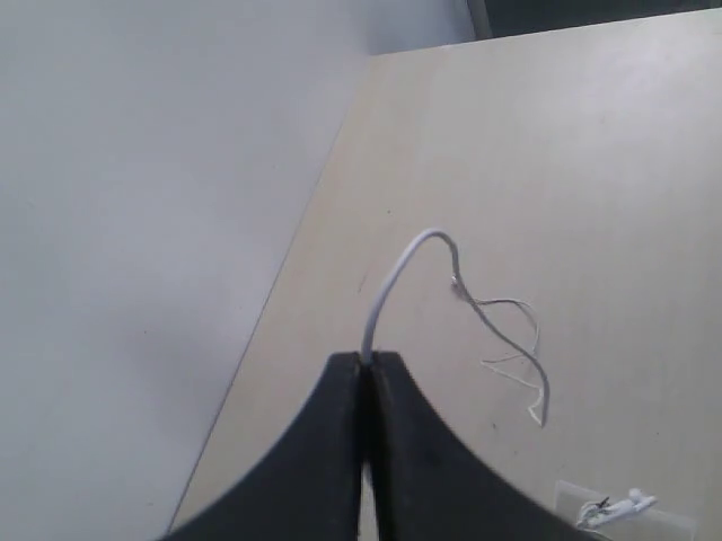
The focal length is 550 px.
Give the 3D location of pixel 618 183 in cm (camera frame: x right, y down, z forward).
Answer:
(31.3, -7.5, 67.4)

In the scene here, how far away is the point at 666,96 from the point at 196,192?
60.3 cm

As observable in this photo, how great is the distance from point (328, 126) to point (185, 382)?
0.45 m

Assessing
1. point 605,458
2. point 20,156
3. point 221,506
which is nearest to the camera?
point 221,506

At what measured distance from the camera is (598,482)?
508 mm

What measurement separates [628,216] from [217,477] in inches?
22.12

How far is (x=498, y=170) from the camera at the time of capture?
750 mm

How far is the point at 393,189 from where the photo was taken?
79.8 cm

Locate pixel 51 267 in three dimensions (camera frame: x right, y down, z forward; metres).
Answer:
(-0.275, 0.020, 0.500)

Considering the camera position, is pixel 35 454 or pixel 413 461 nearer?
pixel 413 461

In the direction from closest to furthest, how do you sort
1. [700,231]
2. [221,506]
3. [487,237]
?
1. [221,506]
2. [700,231]
3. [487,237]

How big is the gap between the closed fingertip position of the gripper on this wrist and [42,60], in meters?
0.48

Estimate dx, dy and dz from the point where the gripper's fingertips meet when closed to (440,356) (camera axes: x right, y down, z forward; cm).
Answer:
(9.0, 9.5, 50.9)

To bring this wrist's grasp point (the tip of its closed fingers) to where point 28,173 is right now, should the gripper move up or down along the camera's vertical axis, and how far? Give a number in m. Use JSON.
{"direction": "up", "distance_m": 0.093}

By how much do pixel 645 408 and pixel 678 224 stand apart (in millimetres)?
215

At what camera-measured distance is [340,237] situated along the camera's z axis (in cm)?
78.3

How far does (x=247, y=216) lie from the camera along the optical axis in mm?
731

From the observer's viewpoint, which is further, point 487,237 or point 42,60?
point 487,237

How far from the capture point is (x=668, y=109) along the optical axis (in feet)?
2.32

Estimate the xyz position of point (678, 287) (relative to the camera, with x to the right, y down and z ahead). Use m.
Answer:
(0.330, 0.044, 0.580)

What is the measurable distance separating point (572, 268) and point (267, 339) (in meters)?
0.39

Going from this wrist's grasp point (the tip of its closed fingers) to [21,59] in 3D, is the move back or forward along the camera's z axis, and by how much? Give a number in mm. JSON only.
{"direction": "forward", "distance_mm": 338}

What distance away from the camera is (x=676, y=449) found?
50.1 cm

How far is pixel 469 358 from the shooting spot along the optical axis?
0.61 m

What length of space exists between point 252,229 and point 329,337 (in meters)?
0.18

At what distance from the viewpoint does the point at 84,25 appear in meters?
0.51

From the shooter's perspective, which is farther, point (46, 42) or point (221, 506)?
point (46, 42)
